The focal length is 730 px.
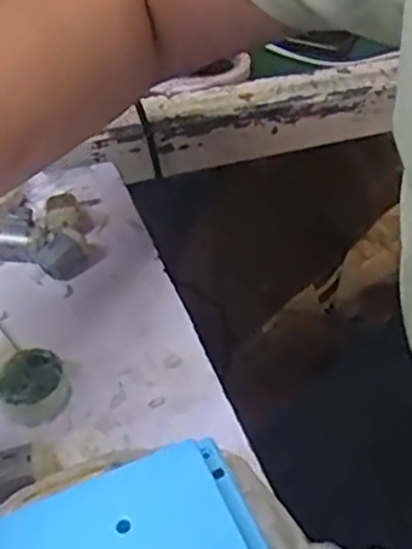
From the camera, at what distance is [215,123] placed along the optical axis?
53.6cm

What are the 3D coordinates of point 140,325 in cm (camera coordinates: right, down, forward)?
(-3.4, 2.6, 39.7)

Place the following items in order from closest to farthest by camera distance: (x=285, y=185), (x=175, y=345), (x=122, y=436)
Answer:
(x=122, y=436) < (x=175, y=345) < (x=285, y=185)

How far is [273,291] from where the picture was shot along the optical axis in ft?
2.737

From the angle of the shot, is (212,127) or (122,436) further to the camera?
(212,127)

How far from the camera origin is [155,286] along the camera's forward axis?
0.418 m

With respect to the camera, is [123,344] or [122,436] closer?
[122,436]

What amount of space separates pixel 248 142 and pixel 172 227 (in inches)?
9.72

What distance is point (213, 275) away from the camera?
0.813 meters

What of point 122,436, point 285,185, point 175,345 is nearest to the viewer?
point 122,436

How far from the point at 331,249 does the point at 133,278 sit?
1.499ft

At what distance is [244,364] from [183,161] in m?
0.371

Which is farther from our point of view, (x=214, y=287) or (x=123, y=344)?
(x=214, y=287)

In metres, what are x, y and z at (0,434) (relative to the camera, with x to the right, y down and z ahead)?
(-0.092, 0.071, 0.346)

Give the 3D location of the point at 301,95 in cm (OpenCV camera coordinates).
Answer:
(7.5, -14.0, 55.2)

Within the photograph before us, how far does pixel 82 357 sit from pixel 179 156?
0.692 feet

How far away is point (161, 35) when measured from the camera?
0.347 m

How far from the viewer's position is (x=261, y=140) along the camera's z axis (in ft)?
1.839

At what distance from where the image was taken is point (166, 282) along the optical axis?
417mm

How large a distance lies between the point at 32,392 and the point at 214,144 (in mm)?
266

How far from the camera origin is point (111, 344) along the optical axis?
0.387m

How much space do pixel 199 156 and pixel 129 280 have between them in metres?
0.162

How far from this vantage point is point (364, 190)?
764 millimetres
